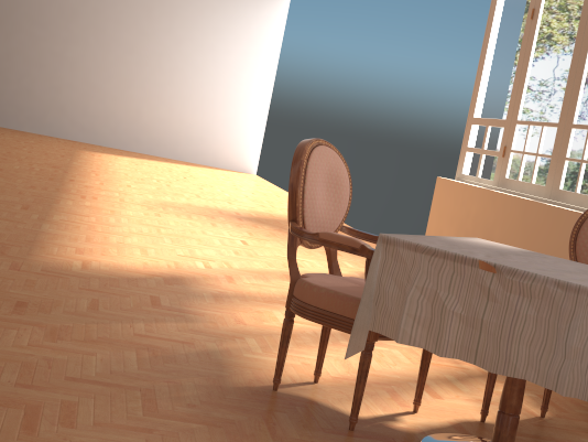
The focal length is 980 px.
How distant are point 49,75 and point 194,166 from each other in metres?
3.15

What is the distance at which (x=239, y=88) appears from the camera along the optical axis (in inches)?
697

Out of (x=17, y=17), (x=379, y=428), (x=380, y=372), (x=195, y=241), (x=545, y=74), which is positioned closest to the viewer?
(x=379, y=428)

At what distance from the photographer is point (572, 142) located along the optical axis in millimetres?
6107

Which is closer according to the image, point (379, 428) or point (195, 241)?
point (379, 428)

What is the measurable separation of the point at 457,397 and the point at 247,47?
14175 millimetres

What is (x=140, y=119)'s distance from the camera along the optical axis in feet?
57.3

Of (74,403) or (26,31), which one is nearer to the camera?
(74,403)

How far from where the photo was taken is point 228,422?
10.2 feet

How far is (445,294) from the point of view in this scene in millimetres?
2956

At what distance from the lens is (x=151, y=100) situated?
1744cm

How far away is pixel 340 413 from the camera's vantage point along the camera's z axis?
3.48m

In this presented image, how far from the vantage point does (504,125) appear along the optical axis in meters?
7.12

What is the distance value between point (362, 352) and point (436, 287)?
0.44m

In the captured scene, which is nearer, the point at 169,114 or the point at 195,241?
the point at 195,241

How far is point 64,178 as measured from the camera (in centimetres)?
1002

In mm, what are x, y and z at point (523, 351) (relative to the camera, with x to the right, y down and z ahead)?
(647, 365, 2822)

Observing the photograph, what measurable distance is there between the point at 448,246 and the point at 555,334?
1.56 ft

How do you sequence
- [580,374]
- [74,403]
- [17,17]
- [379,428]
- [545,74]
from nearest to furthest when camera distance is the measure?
[580,374], [74,403], [379,428], [545,74], [17,17]

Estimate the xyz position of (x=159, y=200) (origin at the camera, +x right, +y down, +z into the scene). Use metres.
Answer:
(-1.35, -0.21, 9.72)

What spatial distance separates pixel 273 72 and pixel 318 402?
14626 millimetres

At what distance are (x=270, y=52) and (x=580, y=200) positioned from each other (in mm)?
12408

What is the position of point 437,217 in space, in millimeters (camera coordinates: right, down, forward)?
(1121, -30, 7712)
